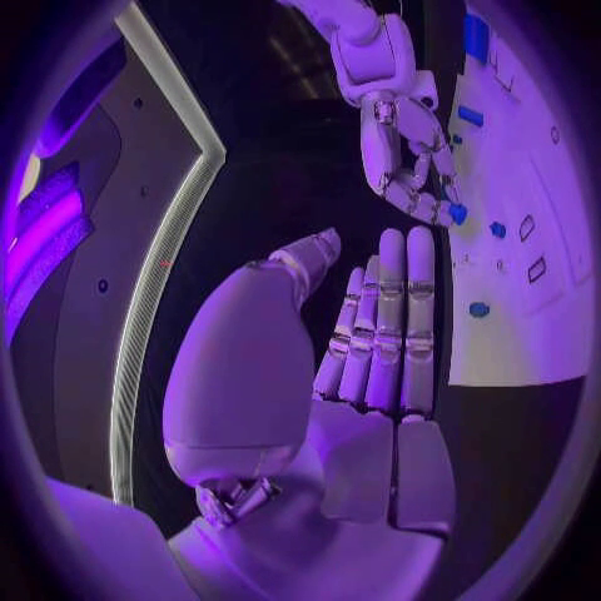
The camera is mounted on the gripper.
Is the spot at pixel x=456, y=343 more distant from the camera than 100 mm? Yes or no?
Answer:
Yes
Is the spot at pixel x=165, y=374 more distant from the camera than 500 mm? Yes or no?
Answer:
Yes
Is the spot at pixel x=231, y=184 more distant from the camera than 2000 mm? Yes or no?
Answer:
No
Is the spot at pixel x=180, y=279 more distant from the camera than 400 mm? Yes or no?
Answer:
Yes
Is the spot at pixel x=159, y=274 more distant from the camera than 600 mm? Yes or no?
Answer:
Yes
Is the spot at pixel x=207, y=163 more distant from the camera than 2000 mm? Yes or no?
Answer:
No
